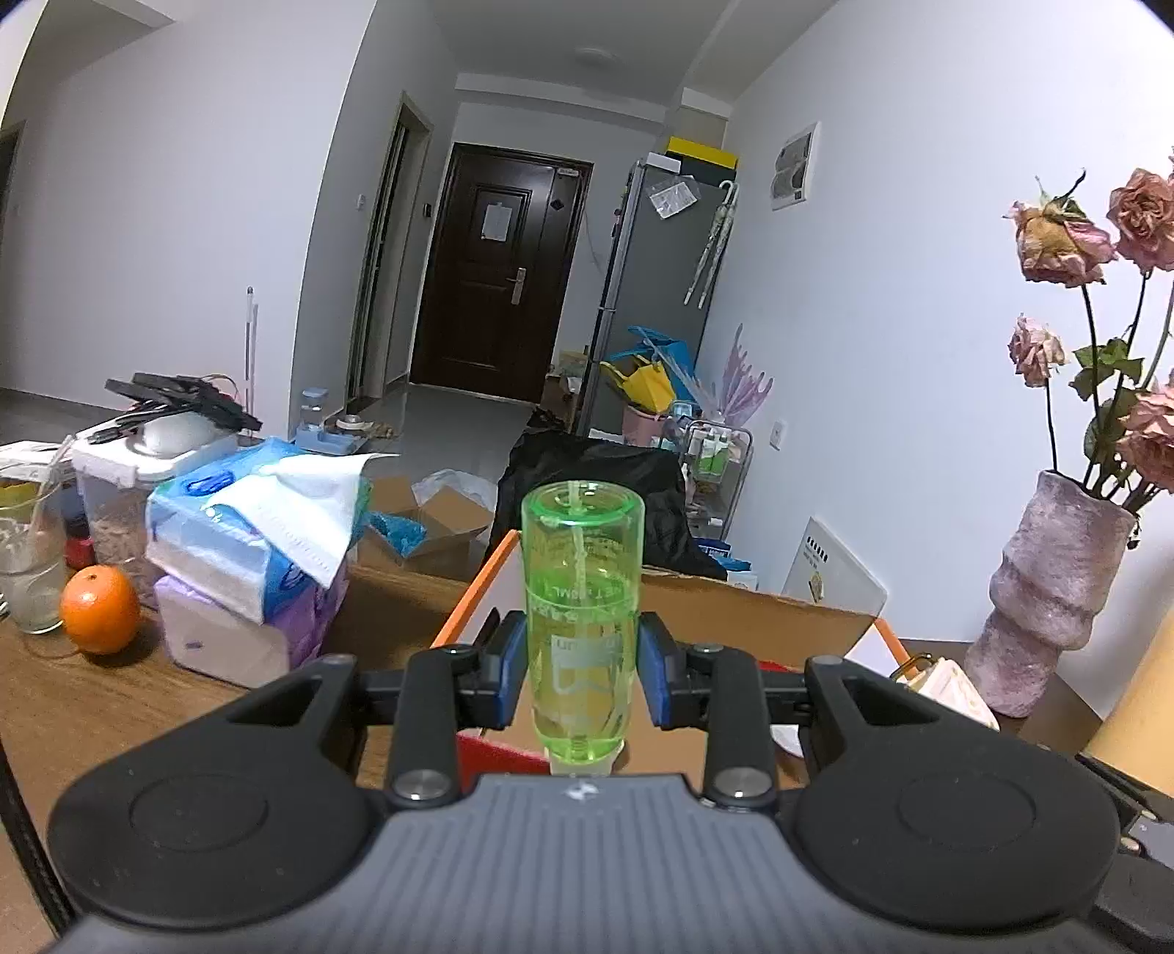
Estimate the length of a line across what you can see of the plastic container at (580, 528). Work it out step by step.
True size ~ 2.6 cm
Edge pixels: (527, 627), (635, 627)
Apparent size = 635 - 527 = 108 px
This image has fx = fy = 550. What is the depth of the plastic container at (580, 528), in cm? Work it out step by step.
Distance from the camera = focal length * true size / apparent size = 550 * 2.6 / 108 = 13.2 cm
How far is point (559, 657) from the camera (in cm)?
12.8
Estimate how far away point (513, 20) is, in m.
2.432
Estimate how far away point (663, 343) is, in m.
2.481
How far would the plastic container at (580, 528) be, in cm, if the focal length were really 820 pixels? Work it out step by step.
Distance from the camera = focal length * true size / apparent size = 820 * 2.6 / 108 = 19.7 cm
